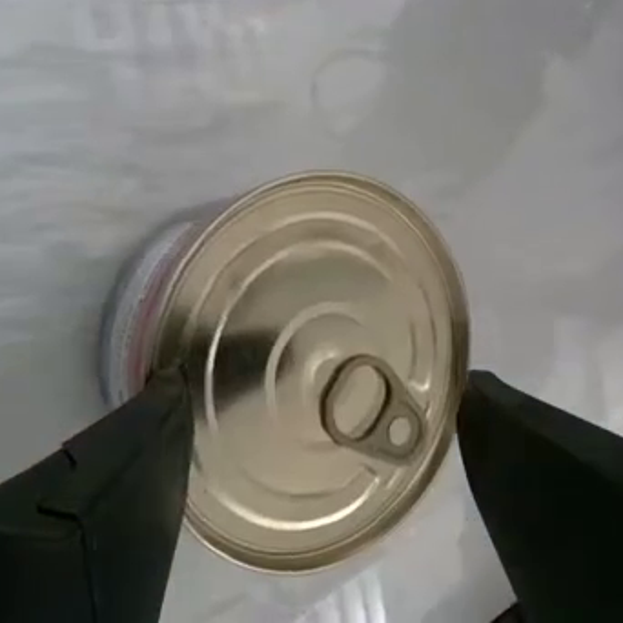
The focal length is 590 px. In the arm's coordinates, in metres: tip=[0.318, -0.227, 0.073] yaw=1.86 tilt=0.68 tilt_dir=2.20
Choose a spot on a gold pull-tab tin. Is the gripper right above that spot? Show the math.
Gold pull-tab tin: at (306, 368)
Where the gripper would land: (294, 393)
Error right in the picture ≈ 0.003 m
Error up in the picture ≈ 0.004 m
Picture right, in the arm's axes = (cos(yaw), sin(yaw)) = (cos(1.86), sin(1.86)) = (-0.285, 0.958)
Picture up, in the arm's axes = (-sin(yaw), cos(yaw)) = (-0.958, -0.285)
Move = error right · picture right + error up · picture up = 0.003 · (-0.285, 0.958) + 0.004 · (-0.958, -0.285) = (-0.005, 0.002) m
New position = tip + move = (0.318, -0.227) + (-0.005, 0.002) = (0.313, -0.225) m
Distance to move = √((-0.005)² + 0.002²) = 0.005 m
Lined up (within 0.02 m)? 0.005 < 0.02, so yes
